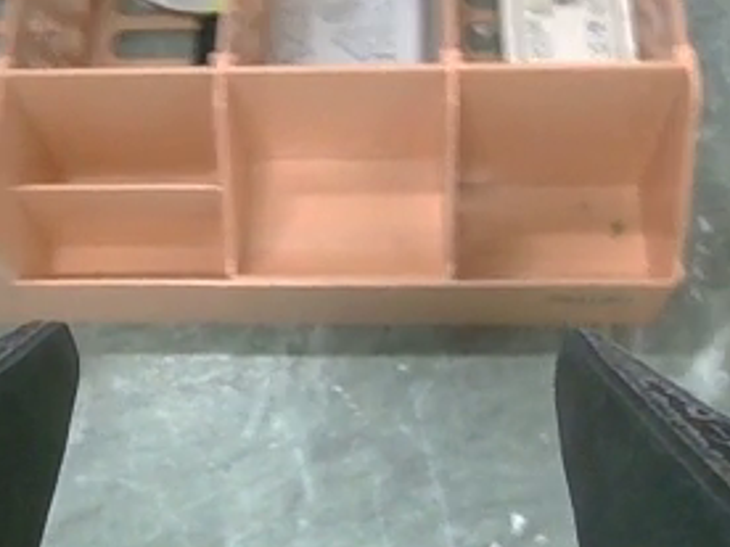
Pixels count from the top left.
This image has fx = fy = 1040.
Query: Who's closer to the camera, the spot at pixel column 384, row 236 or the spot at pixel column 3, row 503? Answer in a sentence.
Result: Of the spot at pixel column 384, row 236 and the spot at pixel column 3, row 503, nearest the camera position is the spot at pixel column 3, row 503.
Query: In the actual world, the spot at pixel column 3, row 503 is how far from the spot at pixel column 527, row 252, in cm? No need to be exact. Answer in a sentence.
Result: The spot at pixel column 3, row 503 and the spot at pixel column 527, row 252 are 32 cm apart.
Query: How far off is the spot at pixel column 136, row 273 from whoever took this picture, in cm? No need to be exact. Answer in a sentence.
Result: The estimated depth of the spot at pixel column 136, row 273 from the camera is 41 cm.
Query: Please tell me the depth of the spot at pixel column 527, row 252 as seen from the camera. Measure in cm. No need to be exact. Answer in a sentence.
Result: In camera coordinates, the spot at pixel column 527, row 252 has a depth of 42 cm.
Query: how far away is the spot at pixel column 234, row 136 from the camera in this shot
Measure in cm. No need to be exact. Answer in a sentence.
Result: In camera coordinates, the spot at pixel column 234, row 136 has a depth of 37 cm.
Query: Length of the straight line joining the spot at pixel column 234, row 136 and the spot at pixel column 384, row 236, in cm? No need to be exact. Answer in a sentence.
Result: Measured in 3D, the distance from the spot at pixel column 234, row 136 to the spot at pixel column 384, row 236 is 7 cm.
